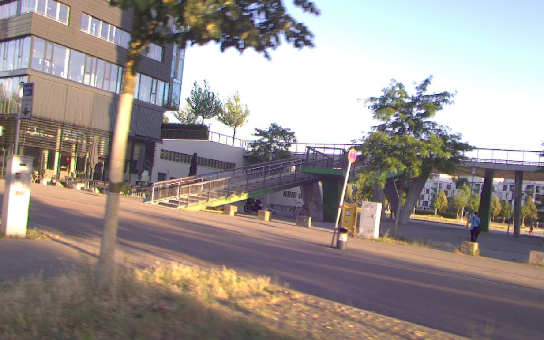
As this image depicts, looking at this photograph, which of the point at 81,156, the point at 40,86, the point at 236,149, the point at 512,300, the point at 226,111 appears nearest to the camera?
the point at 512,300

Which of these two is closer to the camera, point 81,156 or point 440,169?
point 440,169

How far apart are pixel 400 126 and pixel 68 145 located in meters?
29.2

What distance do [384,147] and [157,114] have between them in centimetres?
2941

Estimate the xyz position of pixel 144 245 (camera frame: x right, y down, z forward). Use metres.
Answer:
(-3.17, 1.84, 11.36)

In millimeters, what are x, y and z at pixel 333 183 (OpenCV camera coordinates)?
(4002, 834, 27881)

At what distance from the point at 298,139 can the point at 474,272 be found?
34.3 m

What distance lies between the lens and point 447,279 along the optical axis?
398 inches

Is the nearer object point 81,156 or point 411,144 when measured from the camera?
point 411,144

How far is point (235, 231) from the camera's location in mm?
16081

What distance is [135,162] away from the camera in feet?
143

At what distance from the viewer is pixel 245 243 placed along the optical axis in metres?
13.2

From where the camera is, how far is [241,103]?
6201 centimetres

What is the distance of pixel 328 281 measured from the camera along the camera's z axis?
8.65m

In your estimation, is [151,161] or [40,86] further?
[151,161]

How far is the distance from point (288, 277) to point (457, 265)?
662cm

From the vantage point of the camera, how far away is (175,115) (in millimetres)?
69686

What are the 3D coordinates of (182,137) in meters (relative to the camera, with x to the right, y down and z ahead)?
(-9.99, -3.50, 51.74)

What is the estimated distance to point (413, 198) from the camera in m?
41.3

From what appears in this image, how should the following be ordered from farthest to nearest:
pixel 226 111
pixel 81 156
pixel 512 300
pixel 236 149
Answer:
pixel 226 111
pixel 236 149
pixel 81 156
pixel 512 300

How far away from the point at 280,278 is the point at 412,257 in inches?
262

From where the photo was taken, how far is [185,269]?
27.6ft

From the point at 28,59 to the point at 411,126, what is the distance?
1535 inches
